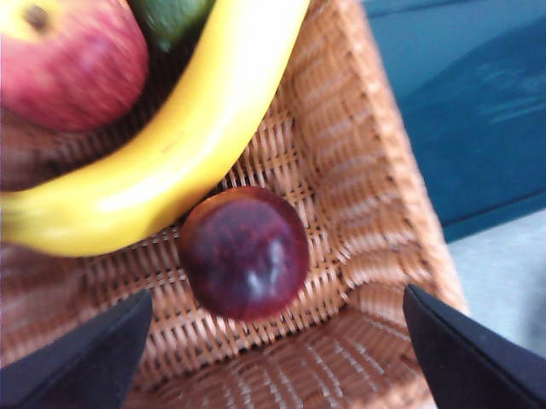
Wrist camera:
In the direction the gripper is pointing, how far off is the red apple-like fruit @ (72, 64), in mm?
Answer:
The remaining forward travel before the fingers are even with the red apple-like fruit @ (72, 64) is 53 millimeters.
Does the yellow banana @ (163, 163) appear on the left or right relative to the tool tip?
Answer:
The yellow banana @ (163, 163) is positioned to the gripper's left.
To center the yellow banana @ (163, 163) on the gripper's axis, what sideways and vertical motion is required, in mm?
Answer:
In gripper coordinates, pointing the fingers straight at the yellow banana @ (163, 163) calls for a shift of 51 millimeters to the left and 29 millimeters up.
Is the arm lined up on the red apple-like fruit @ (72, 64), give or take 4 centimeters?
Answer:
nope
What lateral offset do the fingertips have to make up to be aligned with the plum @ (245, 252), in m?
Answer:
Taken left-right from the claw, the plum @ (245, 252) is located 0.015 meters to the left.
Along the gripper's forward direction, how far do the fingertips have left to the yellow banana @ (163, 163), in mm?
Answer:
Along the gripper's pointing direction, the yellow banana @ (163, 163) lies ahead of the fingertips by 59 millimeters.
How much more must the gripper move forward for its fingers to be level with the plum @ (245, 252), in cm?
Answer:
In the gripper's forward direction, the gap from the tips to the plum @ (245, 252) measures 3.1 centimeters.
